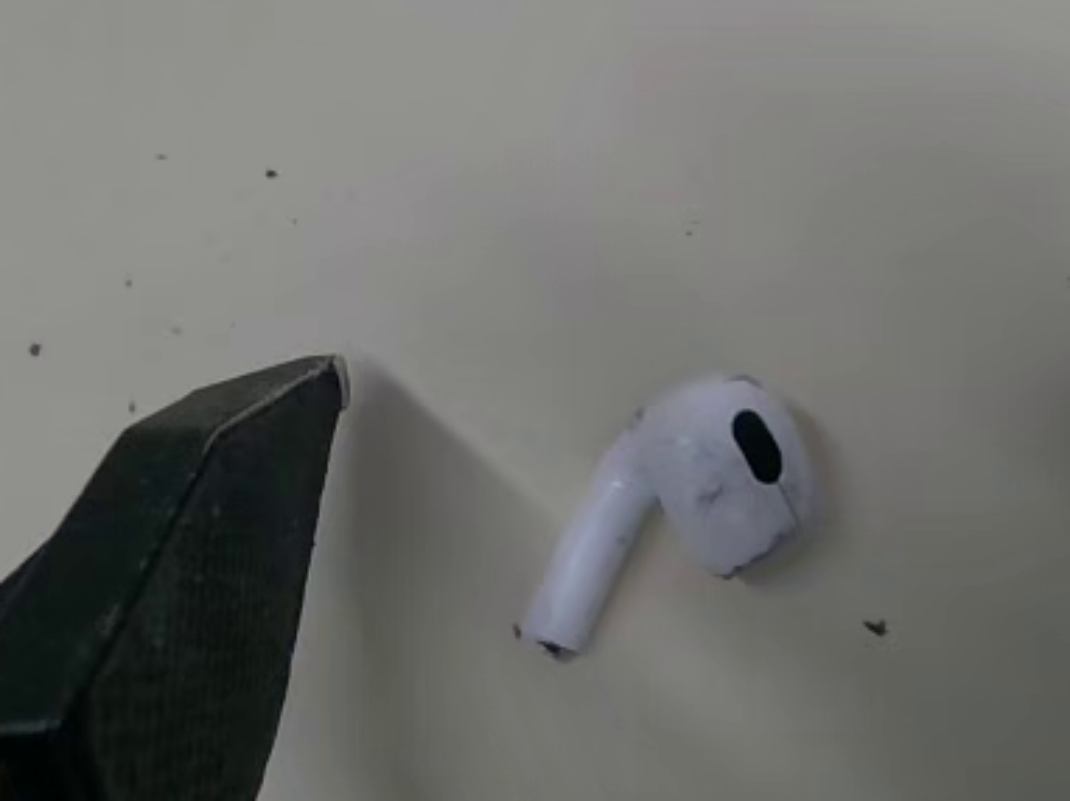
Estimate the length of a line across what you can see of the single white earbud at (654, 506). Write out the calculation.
True size ≈ 2.6 cm
Endpoints: (549, 559), (800, 434)
Size in pixels = √((800 - 549)² + (559 - 434)²) = 280 px
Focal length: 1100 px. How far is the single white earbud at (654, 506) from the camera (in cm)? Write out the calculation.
Distance = focal length · true size / size in pixels = 1100 · 2.6 / 280 = 10.2 cm
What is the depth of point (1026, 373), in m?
0.105
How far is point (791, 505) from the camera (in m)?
0.099
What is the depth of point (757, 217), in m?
0.111
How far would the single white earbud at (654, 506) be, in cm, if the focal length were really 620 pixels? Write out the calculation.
Distance = focal length · true size / size in pixels = 620 · 2.6 / 280 = 5.8 cm
